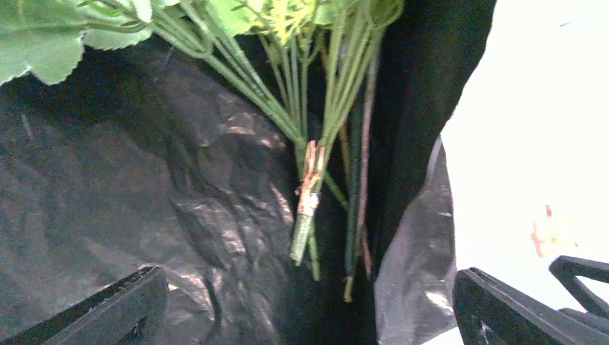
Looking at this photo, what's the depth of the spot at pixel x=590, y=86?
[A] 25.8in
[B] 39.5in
[A]

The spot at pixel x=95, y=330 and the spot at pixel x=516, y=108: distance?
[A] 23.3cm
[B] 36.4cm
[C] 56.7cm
[C]

